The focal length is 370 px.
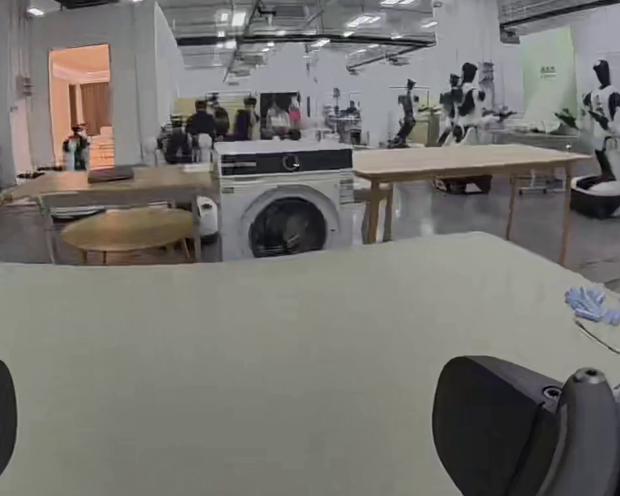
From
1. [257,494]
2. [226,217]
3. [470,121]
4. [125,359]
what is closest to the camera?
[257,494]

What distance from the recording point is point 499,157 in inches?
79.40

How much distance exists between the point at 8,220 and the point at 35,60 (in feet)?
11.28

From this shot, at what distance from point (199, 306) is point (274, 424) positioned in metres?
0.40

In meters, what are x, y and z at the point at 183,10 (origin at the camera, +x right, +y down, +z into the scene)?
(-2.751, -5.485, 7.086)

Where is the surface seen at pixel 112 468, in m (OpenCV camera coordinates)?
(-0.230, 0.302, 0.393)

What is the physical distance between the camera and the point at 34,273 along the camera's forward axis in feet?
2.92

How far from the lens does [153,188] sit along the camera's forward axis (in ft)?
4.57

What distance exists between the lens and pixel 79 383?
0.53 metres

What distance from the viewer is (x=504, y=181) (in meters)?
4.96

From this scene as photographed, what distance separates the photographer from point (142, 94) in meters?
5.33

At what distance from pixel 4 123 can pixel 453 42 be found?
7.75 m

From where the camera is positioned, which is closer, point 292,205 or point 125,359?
point 125,359

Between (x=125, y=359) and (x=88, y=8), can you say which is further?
(x=88, y=8)

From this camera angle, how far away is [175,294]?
0.89m

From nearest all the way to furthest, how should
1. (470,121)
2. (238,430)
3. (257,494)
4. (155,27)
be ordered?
1. (257,494)
2. (238,430)
3. (470,121)
4. (155,27)

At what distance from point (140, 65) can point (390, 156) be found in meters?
5.07

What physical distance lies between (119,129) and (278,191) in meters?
5.19

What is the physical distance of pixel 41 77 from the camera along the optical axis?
4.62 metres

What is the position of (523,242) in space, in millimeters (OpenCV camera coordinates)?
(1693, 29, 2715)

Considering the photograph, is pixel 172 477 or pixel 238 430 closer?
pixel 172 477

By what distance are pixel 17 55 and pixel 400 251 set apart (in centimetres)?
631.5

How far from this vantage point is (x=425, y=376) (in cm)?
62.3
